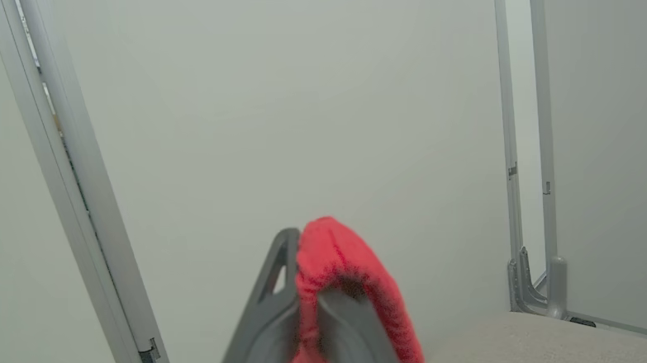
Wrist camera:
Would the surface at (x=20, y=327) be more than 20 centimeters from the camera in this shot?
yes
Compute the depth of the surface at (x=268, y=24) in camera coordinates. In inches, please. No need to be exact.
Looking through the camera, the surface at (x=268, y=24) is about 21 inches away.
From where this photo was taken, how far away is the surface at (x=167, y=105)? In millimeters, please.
Measured from the camera, the surface at (x=167, y=105) is 466 millimeters away.
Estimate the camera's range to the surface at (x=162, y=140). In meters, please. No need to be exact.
The z-distance from the camera to the surface at (x=162, y=140) is 0.47 meters.
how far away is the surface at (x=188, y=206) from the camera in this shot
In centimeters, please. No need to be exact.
In camera coordinates, the surface at (x=188, y=206) has a depth of 49 centimeters.
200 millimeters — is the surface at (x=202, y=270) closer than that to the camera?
no
